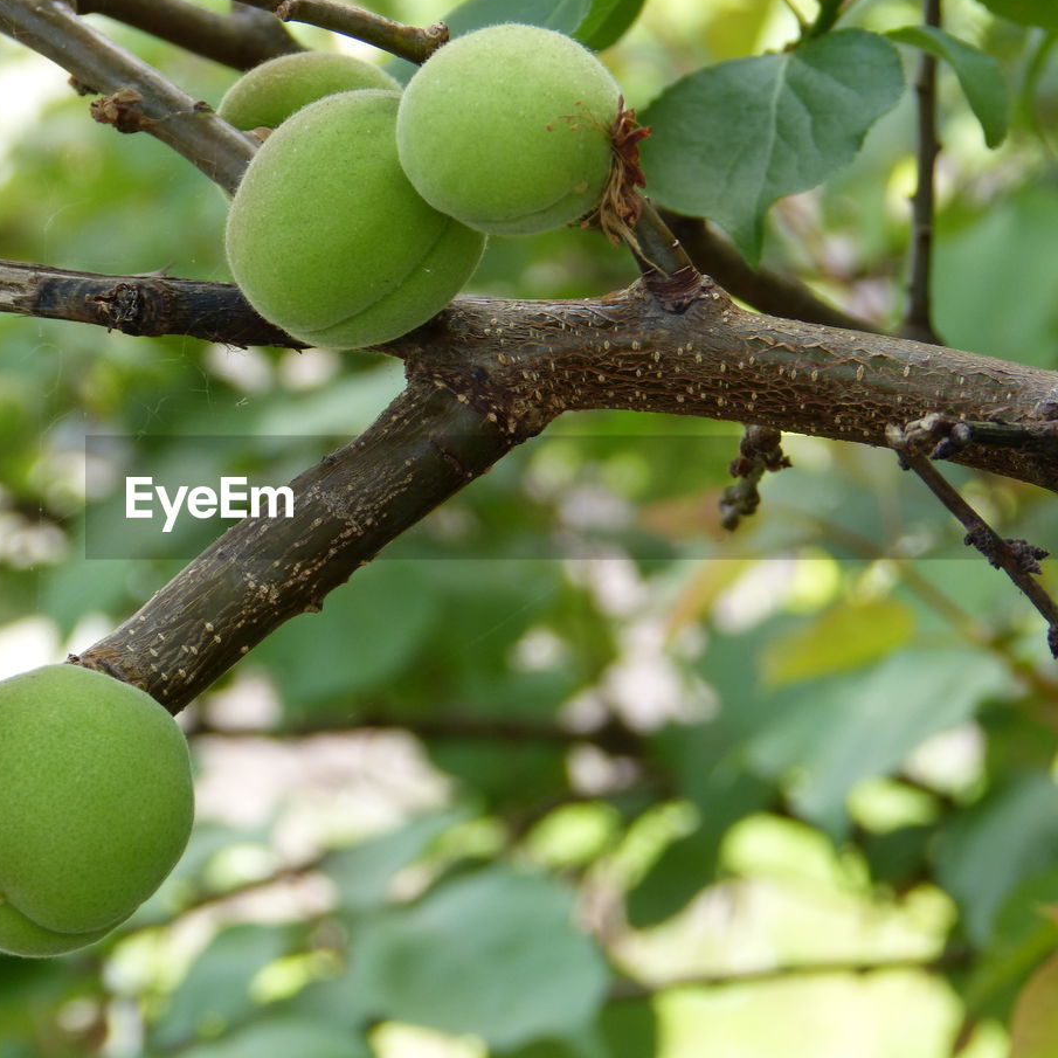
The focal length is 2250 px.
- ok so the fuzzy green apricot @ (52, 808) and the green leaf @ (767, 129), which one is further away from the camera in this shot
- the green leaf
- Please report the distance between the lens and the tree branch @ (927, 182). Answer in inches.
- 14.0 inches
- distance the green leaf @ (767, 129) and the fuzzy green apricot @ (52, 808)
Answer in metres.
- 0.143 metres
